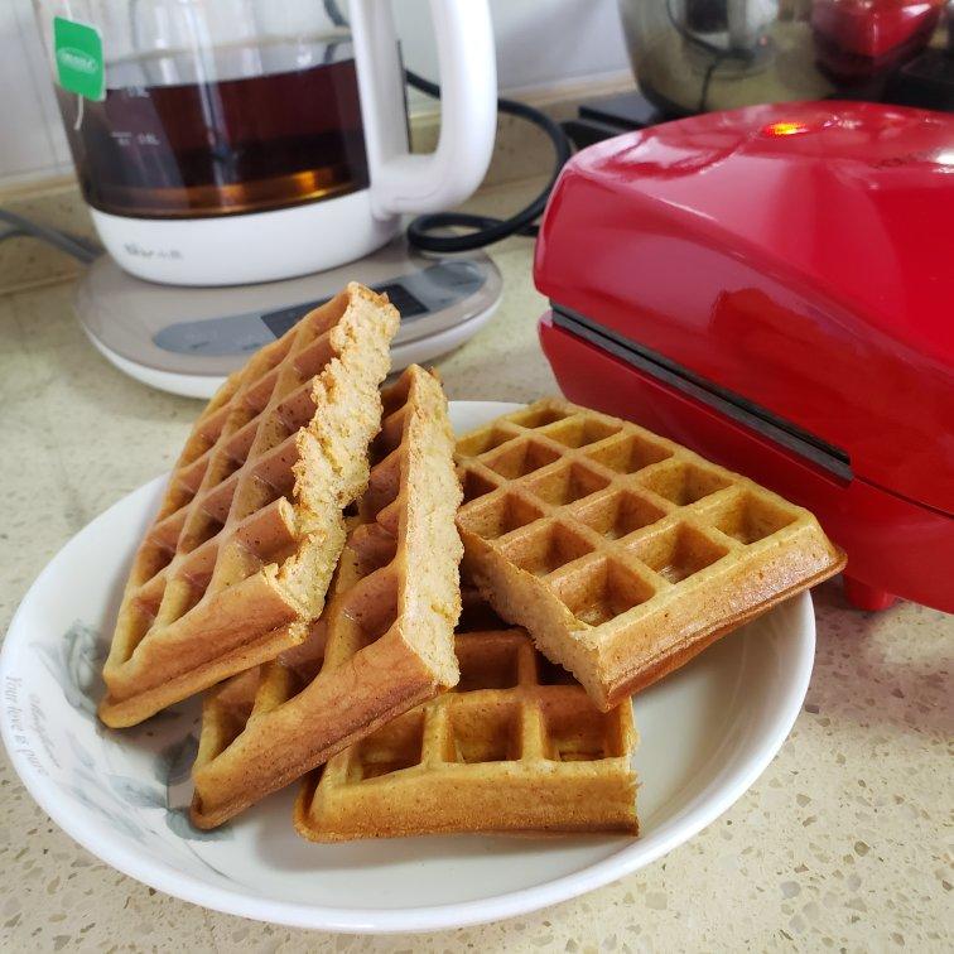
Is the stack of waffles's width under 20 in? yes
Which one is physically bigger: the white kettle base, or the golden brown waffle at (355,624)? the white kettle base
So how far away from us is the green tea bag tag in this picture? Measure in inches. 20.2 in
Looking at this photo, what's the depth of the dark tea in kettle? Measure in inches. 20.5 in
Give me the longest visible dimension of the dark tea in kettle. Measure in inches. 4.2 in
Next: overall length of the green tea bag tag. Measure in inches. 1.3 in
